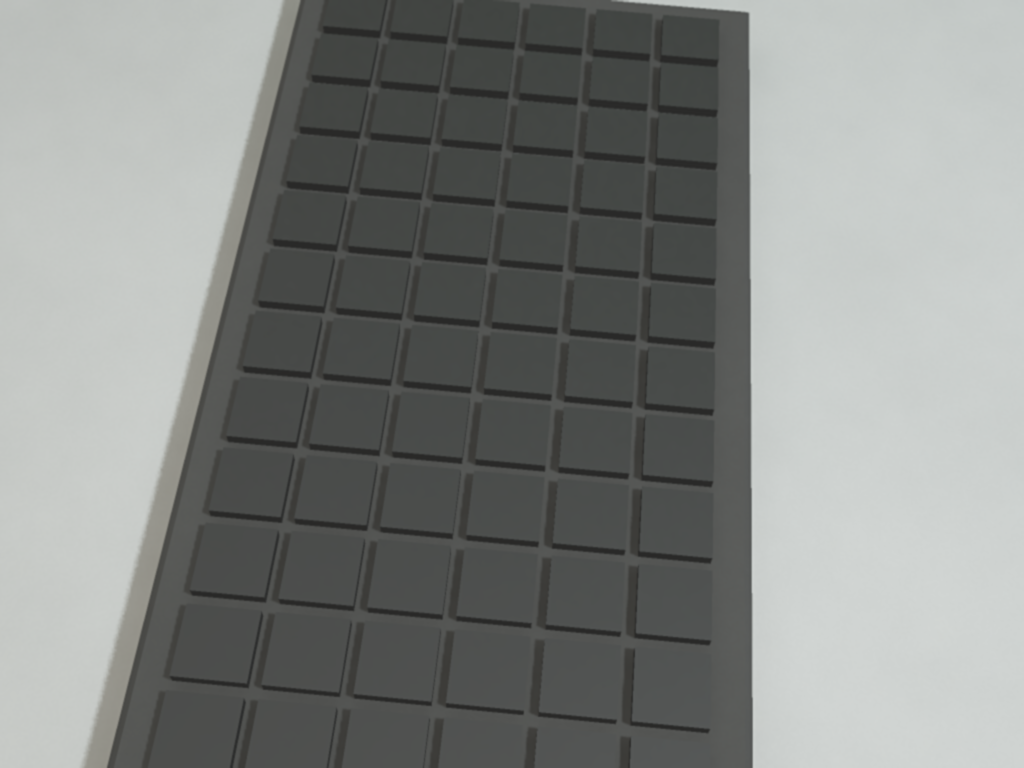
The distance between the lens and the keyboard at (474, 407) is 0.314 meters.
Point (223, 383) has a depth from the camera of 0.316 meters.
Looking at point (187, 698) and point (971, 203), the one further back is point (971, 203).
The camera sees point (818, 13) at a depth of 0.408 meters.
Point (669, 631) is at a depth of 0.283 meters.
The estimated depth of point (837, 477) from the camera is 0.323 meters.
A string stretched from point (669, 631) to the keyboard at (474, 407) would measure 0.070 meters.
